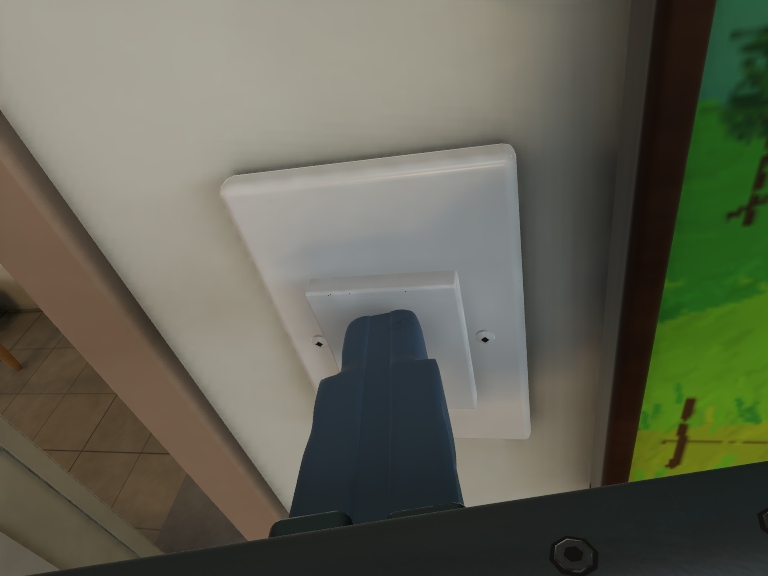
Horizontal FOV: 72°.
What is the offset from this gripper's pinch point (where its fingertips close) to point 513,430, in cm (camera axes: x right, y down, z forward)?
(4.6, 3.6, 4.1)

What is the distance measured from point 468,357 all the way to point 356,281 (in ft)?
0.139

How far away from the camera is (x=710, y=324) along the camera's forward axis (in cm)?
13.0

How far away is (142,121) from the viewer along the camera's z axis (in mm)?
140

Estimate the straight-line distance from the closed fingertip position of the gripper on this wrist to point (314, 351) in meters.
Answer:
0.038

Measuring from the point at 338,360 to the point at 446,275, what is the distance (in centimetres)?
5.0

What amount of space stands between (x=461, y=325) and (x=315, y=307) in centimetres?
4.3

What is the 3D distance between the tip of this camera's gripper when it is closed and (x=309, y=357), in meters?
0.041

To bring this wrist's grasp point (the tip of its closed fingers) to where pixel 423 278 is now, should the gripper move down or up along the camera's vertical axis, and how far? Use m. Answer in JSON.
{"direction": "up", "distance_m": 0.019}

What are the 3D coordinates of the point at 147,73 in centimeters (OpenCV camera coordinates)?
(-5.9, -5.3, 13.0)

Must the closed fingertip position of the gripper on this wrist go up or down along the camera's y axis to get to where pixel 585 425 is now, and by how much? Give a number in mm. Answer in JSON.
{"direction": "down", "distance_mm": 37}

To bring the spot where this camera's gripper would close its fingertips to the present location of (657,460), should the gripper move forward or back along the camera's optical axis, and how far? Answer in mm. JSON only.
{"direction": "forward", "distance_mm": 22}

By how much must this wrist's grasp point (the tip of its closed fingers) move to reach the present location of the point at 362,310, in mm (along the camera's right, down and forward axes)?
(-7, -9, 0)

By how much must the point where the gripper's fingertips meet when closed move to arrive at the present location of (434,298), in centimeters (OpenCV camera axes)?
(1.3, -1.3, -0.8)

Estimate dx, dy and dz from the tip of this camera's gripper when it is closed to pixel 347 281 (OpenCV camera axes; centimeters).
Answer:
(-1.2, -1.8, -0.2)

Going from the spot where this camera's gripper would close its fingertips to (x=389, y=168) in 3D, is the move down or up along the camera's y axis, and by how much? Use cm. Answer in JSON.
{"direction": "up", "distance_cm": 4.5}

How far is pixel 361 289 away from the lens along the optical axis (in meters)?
0.146

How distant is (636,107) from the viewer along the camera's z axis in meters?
0.102

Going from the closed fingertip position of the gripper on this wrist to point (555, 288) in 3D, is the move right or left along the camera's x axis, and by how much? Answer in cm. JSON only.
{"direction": "right", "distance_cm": 5.0}

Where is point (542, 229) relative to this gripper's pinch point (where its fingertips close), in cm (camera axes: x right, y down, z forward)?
(4.2, -3.2, -0.8)
